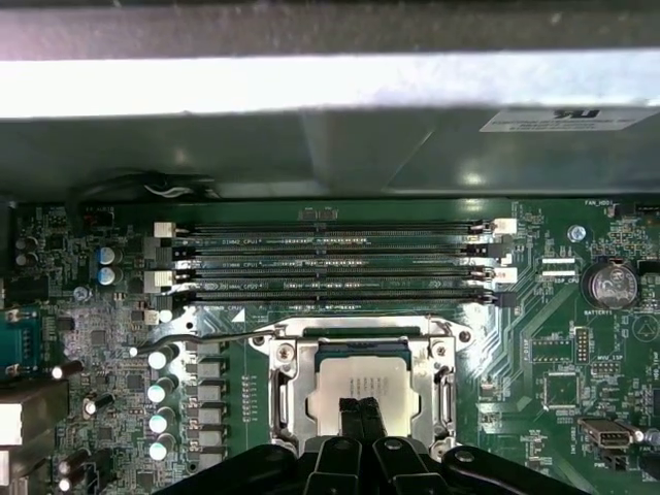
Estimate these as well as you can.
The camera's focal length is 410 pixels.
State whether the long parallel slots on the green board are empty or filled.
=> empty
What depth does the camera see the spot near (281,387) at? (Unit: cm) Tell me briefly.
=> It's about 18.2 cm away.
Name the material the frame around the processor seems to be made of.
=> metal
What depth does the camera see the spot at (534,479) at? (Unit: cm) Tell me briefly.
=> Roughly 9.7 cm.
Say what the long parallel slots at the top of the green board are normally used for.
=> holding memory modules
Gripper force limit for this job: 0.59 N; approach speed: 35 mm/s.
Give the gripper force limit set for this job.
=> 0.59 N
